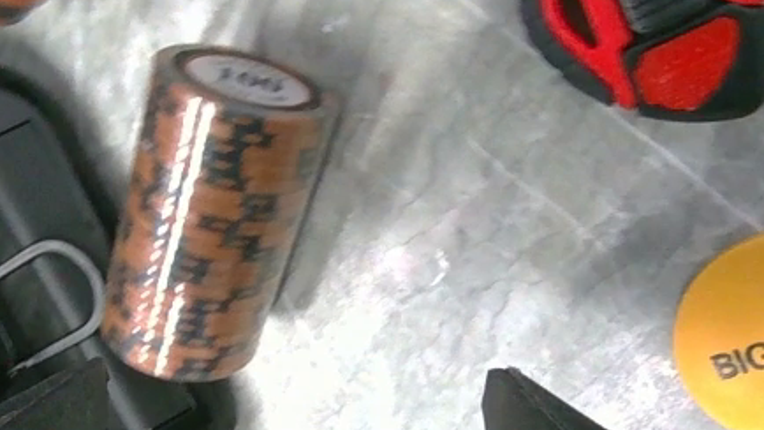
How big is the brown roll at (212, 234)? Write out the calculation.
Actual size ≈ 7.6 cm
Edges: (180, 382), (251, 55)
Size in the image = √((251 − 180)² + (382 − 55)²) = 335 px
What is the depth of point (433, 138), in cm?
17.1
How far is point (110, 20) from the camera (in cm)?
19.5
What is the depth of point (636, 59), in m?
0.133
